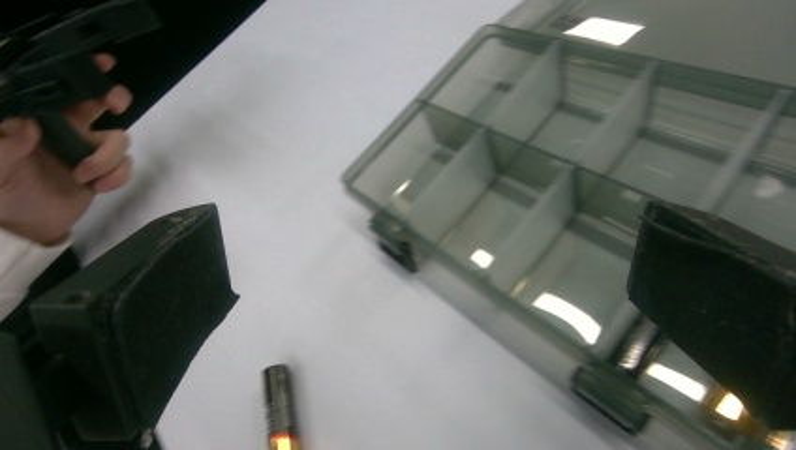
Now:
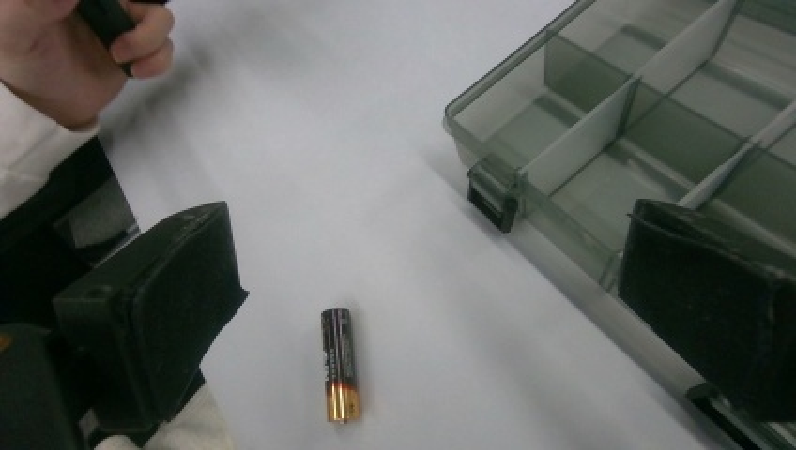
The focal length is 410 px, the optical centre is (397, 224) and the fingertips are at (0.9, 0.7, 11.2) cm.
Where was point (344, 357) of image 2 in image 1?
[283, 408]
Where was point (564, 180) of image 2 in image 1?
[458, 218]
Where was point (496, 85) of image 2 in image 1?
[388, 149]
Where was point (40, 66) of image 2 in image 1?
[11, 197]
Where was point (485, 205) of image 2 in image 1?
[391, 252]
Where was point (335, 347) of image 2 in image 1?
[273, 402]
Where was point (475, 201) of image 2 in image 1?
[386, 250]
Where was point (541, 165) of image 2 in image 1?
[422, 211]
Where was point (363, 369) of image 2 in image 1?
[303, 417]
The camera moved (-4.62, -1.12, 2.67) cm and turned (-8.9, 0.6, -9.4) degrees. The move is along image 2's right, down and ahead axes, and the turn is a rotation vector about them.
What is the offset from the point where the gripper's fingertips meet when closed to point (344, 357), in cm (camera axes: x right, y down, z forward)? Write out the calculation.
In image 1: (283, 408)
Lens distortion: small
Corrected for the turn = (283, 408) rotated by (8.9, -0.6, 9.4) degrees = (262, 317)
Parallax in x = 262 - 344 = -82 px
Pixels from centre = 262 - 397 = -135 px
Depth = (focal length · move right - pixels from centre · move ahead) / parallax = (410 · (-4.62) - (-135) · 2.67) / (-82) = (-1894.2 - (-360.45)) / (-82) = -1533.75 / (-82) = 18.7 cm
Right of the camera = (x - centre x) · depth / focal length = (344 - 397) · 18.7 / 410 = -2.4 cm
Down from the camera = (y - centre y) · depth / focal length = (357 - 224) · 18.7 / 410 = 6.1 cm
Offset = (right, down, depth) - fingertips = (-2.4, 6.1, 18.7) - (0.9, 0.7, 11.2) = (-3.3, 5.4, 7.5) cm
Between the fingers? no
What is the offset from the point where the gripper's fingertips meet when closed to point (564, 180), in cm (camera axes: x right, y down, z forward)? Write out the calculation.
In image 1: (458, 218)
Lens distortion: small
Corrected for the turn = (458, 218) rotated by (8.9, -0.6, 9.4) degrees = (460, 164)
Parallax in x = 460 - 564 = -104 px
Pixels from centre = 460 - 397 = 63 px
Depth = (focal length · move right - pixels from centre · move ahead) / parallax = (410 · (-4.62) - 63 · 2.67) / (-104) = (-1894.2 - 168.21) / (-104) = -2062.41 / (-104) = 19.8 cm
Right of the camera = (x - centre x) · depth / focal length = (564 - 397) · 19.8 / 410 = 8.1 cm
Down from the camera = (y - centre y) · depth / focal length = (180 - 224) · 19.8 / 410 = -2.1 cm
Offset = (right, down, depth) - fingertips = (8.1, -2.1, 19.8) - (0.9, 0.7, 11.2) = (7.2, -2.8, 8.6) cm
Between the fingers? no
